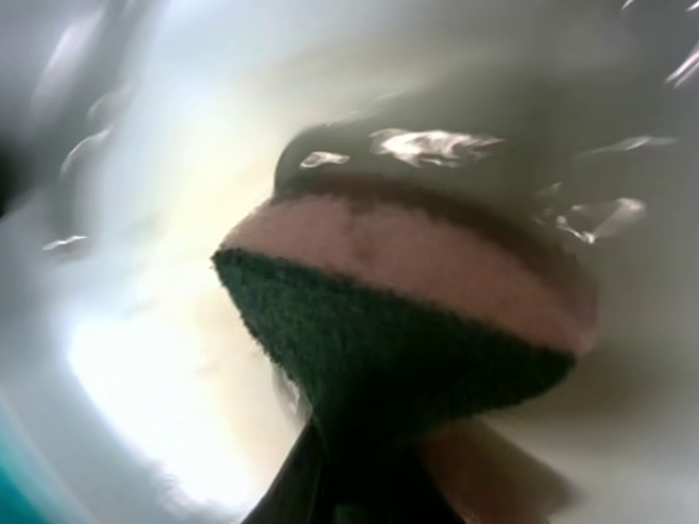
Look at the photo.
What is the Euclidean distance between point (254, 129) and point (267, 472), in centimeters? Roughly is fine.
Around 9 centimeters.
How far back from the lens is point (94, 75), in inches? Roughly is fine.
Roughly 4 inches.
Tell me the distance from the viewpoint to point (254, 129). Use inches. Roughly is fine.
It's about 4 inches away.
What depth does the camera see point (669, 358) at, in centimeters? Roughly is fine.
8 centimeters or so.
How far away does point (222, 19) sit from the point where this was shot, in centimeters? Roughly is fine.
It's 8 centimeters away.
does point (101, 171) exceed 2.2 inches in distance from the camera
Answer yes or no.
Yes.
